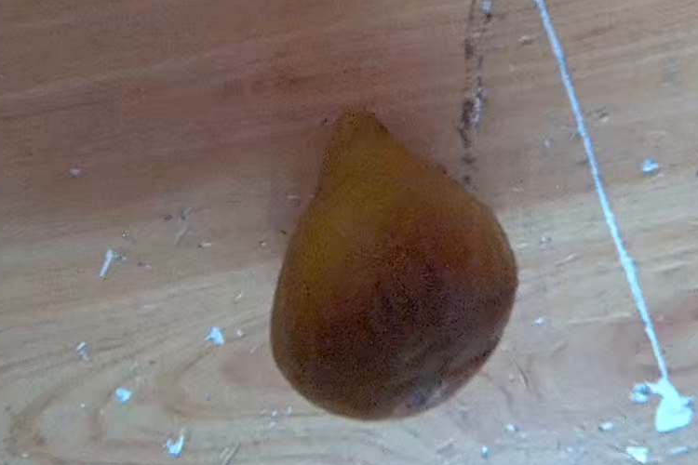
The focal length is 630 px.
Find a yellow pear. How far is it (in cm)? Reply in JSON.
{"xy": [397, 280], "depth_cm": 11.6}
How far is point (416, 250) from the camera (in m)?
0.117
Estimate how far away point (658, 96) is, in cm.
16.7
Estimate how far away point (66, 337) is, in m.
0.159
